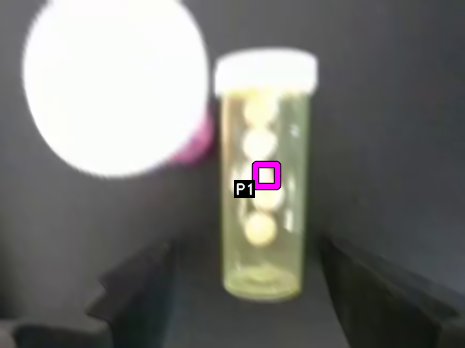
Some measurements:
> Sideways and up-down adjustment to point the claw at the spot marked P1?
About 3 mm right and 29 mm up.
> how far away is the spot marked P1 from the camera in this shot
Depth: 92 mm.
